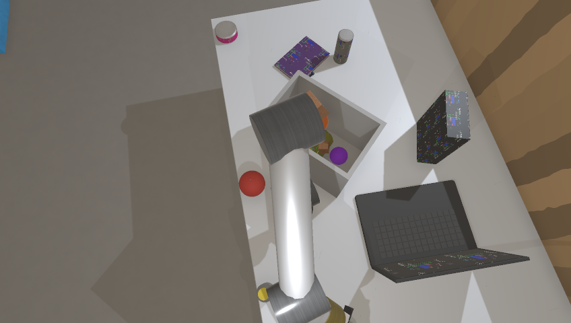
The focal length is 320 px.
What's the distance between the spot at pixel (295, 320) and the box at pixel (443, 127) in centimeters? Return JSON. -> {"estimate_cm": 65.7}
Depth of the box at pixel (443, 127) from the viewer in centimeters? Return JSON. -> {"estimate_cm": 90.1}
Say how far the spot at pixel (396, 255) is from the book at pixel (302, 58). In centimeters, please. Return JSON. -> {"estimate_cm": 76.2}
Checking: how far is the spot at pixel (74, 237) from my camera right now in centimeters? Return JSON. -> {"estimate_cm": 160.1}
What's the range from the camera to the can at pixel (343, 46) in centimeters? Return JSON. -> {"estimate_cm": 110.3}
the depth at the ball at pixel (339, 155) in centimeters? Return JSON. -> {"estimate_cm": 102.1}
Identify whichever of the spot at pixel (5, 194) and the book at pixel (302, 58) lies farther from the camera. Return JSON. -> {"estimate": "spot at pixel (5, 194)"}
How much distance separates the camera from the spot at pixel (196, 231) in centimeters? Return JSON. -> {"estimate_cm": 160.6}
